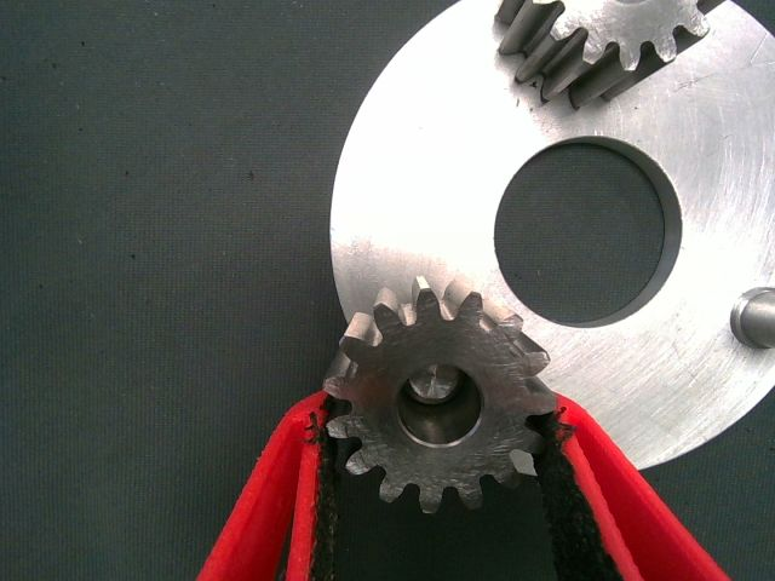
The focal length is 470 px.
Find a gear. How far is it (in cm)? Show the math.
Location: (415, 432)
Endpoints: (380, 496), (491, 305)
Size in pixels = sqrt((491 - 380)^2 + (496 - 305)^2) = 221 px
Real size ≈ 4.0 cm
Distance = focal length * real size / size in pixels = 470 * 4.0 / 221 = 8.5 cm
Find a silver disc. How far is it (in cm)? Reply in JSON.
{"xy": [445, 130], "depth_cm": 11.8}
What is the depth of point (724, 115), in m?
0.12
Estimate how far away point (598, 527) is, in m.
0.06
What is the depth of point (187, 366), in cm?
13.1
